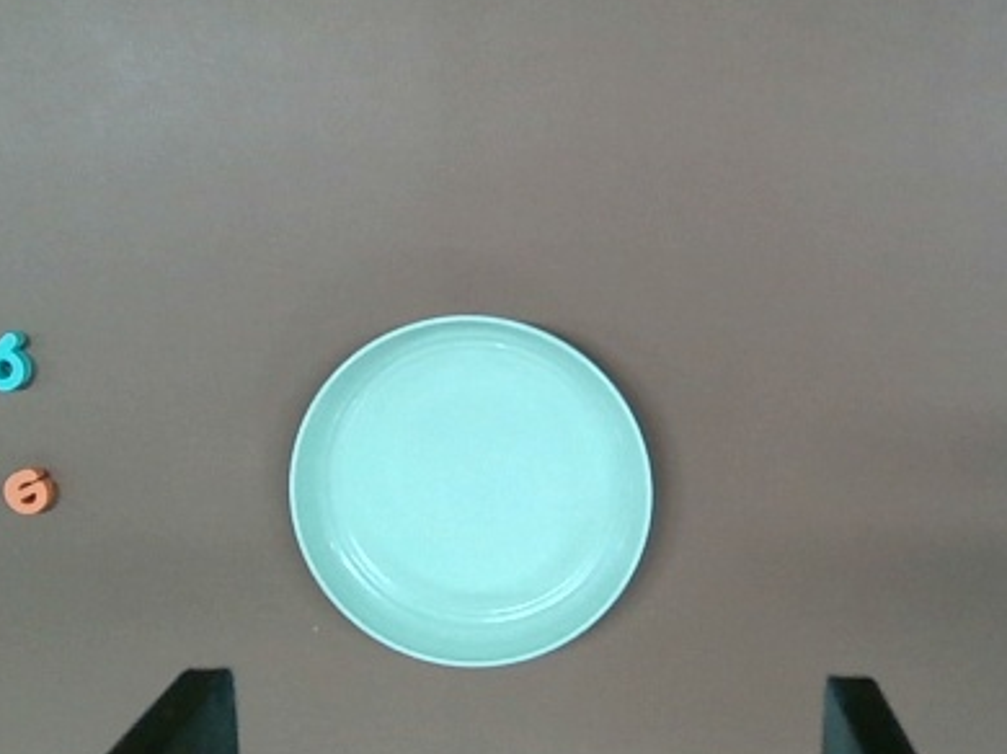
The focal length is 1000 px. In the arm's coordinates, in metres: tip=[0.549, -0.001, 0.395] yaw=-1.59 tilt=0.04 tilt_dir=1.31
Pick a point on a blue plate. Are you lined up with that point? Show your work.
Blue plate: pixel (471, 471)
Where the gripper would land: (606, 365)
Error right in the picture ≈ -0.077 m
Error up in the picture ≈ -0.059 m
Picture right, in the arm's axes = (cos(yaw), sin(yaw)) = (cos(-1.59), sin(-1.59)) = (-0.019, -1.000)
Picture up, in the arm's axes = (-sin(yaw), cos(yaw)) = (1.000, -0.019)
Move = error right × picture right + error up × picture up = -0.077 × (-0.019, -1.000) + (-0.059) × (1.000, -0.019) = (-0.058, 0.078) m
Goal = tip + move = (0.549, -0.001) + (-0.058, 0.078) = (0.491, 0.077) m
Length of the move = √((-0.058)² + 0.078²) = 0.097 m
Lined up (within 0.02 m)? 0.097 ≥ 0.02, so no
